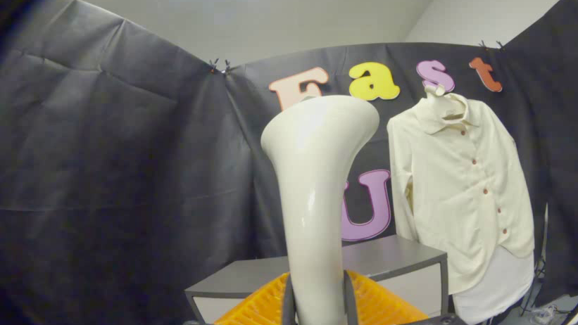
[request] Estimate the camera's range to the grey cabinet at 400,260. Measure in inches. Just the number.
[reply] 13.8
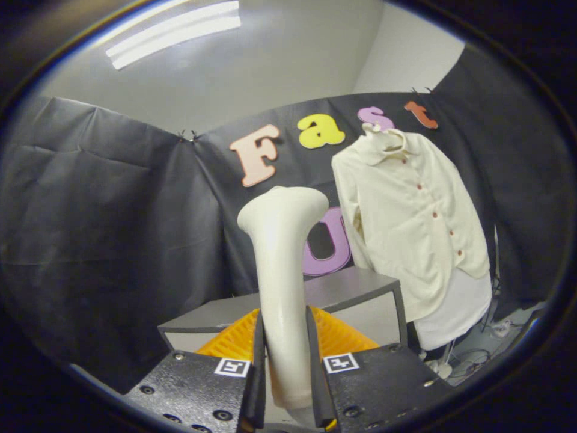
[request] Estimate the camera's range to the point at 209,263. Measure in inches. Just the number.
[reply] 26.1
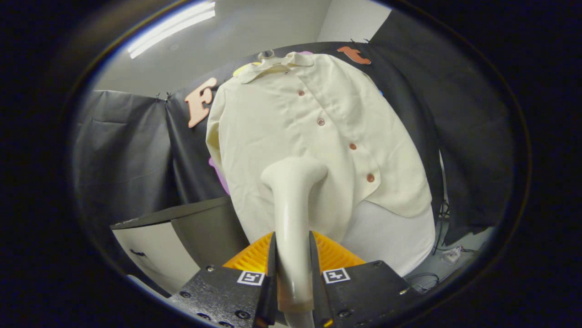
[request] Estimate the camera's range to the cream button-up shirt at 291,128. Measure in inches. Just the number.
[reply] 11.4
